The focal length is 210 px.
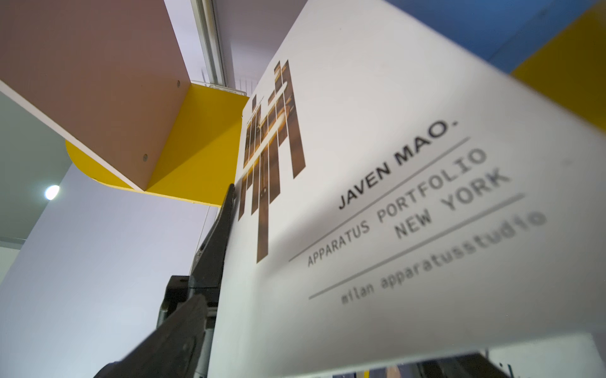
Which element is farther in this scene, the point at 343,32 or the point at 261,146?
the point at 261,146

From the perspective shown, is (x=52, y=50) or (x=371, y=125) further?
(x=52, y=50)

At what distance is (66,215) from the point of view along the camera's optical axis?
2.215 ft

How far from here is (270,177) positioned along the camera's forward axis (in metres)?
0.132

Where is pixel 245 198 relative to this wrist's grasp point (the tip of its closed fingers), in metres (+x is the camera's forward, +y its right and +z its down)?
(0.063, -0.041, -0.041)

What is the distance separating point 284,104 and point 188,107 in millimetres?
284

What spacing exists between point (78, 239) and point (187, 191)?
646 mm

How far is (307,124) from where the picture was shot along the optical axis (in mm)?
111

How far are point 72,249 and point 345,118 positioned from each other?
0.930 meters

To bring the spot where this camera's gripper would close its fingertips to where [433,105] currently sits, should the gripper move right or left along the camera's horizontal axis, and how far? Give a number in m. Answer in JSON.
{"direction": "right", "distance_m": 0.034}

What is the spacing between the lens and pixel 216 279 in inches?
6.03

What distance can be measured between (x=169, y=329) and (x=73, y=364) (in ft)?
2.755

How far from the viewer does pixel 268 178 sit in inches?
5.27

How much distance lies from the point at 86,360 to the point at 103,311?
4.27 inches

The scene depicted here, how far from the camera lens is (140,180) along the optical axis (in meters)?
0.286

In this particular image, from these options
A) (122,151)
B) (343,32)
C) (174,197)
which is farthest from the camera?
(174,197)

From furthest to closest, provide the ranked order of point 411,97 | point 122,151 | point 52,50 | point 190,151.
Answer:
point 190,151
point 122,151
point 52,50
point 411,97

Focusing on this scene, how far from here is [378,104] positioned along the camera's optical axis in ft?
0.232

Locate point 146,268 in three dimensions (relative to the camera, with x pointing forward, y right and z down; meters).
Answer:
(0.661, -0.474, 0.244)

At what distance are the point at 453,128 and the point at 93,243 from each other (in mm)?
930

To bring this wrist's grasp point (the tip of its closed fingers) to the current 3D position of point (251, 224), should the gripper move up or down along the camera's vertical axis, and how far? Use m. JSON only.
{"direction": "up", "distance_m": 0.028}

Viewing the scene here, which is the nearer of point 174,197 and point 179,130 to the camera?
point 174,197

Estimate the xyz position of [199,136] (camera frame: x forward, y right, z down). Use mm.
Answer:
(344, -161, -73)

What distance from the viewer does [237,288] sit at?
12.3 cm

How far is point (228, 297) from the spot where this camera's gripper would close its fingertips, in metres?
0.061

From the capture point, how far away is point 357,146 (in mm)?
73

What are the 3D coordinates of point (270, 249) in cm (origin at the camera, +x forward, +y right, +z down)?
(10.3, -1.4, 2.9)
